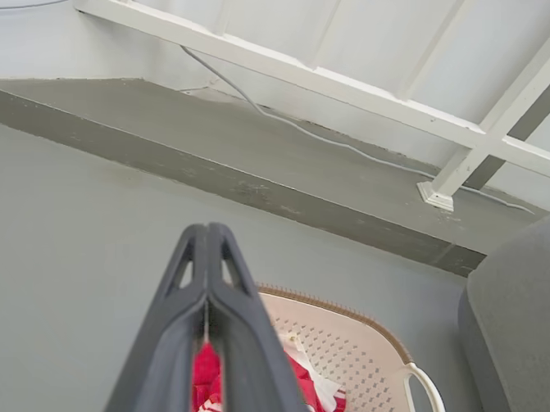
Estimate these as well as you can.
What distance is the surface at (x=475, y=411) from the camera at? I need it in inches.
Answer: Around 26.7 inches.
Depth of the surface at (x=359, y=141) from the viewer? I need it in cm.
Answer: About 110.3 centimetres from the camera.
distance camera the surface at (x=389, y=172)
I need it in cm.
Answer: It's roughly 103.3 centimetres from the lens.
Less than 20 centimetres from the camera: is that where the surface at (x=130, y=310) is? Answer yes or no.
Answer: No
